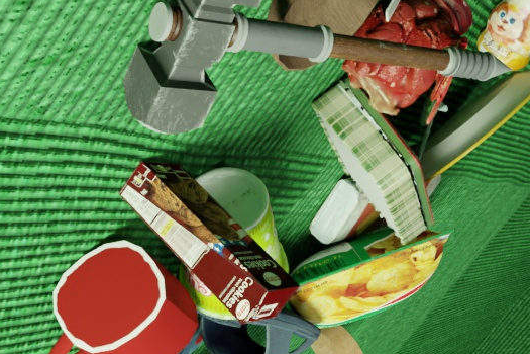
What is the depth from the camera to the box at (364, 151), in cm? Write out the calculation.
Opposite edges: (322, 92), (428, 229)
True size across the line of sight ≈ 16.9 cm
Size in pixels = √((428 - 322)² + (229 - 92)²) = 173 px
Focal length ≈ 930 px
Depth = focal length × true size / size in pixels = 930 × 16.9 / 173 = 90.8 cm
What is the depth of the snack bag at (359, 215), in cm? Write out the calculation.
Opposite edges: (316, 239), (439, 175)
True size across the line of sight ≈ 16.7 cm
Size in pixels = √((439 - 316)² + (239 - 175)²) = 139 px
Depth = focal length × true size / size in pixels = 930 × 16.7 / 139 = 111.7 cm
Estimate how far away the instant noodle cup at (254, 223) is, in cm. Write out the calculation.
Opposite edges: (231, 167), (231, 320)
True size across the line of sight ≈ 13.1 cm
Size in pixels = 320 - 167 = 153 px
Depth = focal length × true size / size in pixels = 930 × 13.1 / 153 = 79.6 cm
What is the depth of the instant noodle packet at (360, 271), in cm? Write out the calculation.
Opposite edges: (289, 303), (445, 244)
True size across the line of sight ≈ 19.6 cm
Size in pixels = √((445 - 289)² + (303 - 244)²) = 167 px
Depth = focal length × true size / size in pixels = 930 × 19.6 / 167 = 109.1 cm
